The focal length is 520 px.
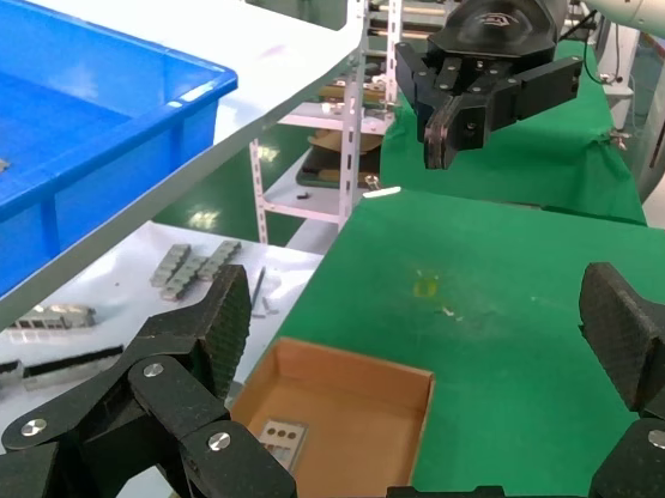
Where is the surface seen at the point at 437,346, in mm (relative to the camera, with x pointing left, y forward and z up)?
(-134, 650, -123)

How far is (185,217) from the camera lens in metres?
2.31

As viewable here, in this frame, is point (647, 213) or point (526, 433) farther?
point (647, 213)

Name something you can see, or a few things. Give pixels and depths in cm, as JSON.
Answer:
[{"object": "box", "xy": [348, 412], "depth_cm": 56.3}]

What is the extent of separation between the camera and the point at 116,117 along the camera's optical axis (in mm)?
485

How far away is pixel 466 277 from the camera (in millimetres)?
765

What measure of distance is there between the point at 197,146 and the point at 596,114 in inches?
51.89

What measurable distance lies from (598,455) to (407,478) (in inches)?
8.06

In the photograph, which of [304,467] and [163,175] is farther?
[304,467]

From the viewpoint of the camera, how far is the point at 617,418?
557 mm

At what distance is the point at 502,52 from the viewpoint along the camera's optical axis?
0.30m

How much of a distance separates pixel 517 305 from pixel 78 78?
1.924 feet

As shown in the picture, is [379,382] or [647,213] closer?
[379,382]

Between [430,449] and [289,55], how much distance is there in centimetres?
53.0

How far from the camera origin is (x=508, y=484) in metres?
0.50

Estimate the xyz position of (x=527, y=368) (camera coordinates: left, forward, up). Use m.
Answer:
(-0.239, 0.619, -0.146)

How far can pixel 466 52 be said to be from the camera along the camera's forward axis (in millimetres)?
311

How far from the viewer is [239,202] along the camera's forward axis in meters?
2.42
